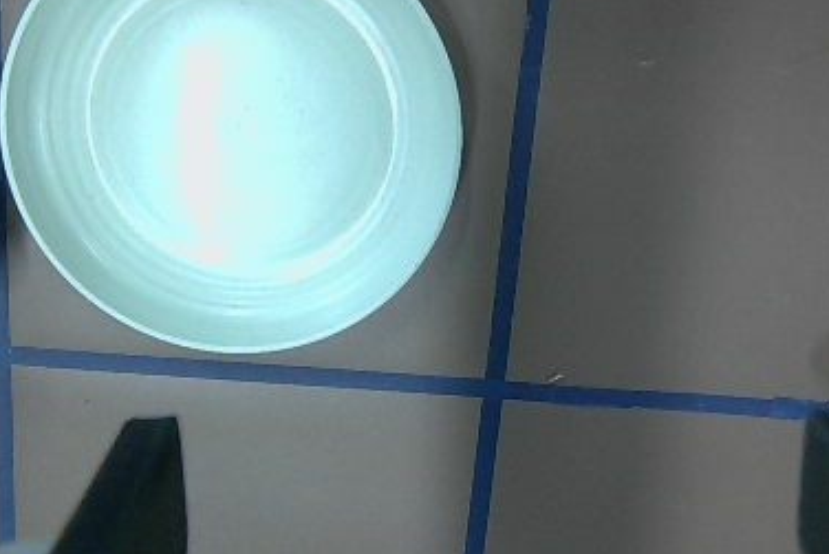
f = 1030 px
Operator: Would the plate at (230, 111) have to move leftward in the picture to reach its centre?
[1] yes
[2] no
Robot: [2]
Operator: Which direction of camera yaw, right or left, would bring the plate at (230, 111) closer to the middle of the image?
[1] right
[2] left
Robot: [2]
